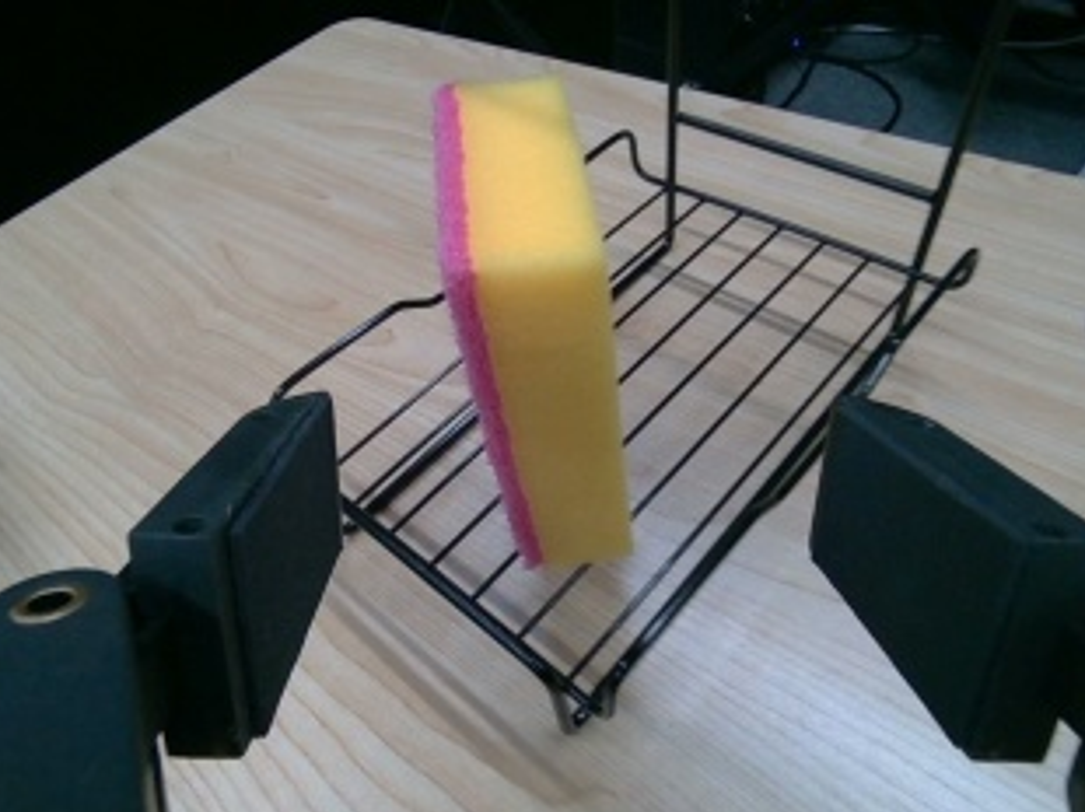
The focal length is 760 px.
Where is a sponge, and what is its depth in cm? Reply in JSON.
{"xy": [516, 208], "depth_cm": 13.9}
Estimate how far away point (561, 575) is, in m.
0.25
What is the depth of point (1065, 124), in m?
1.42
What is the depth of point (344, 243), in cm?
39.2
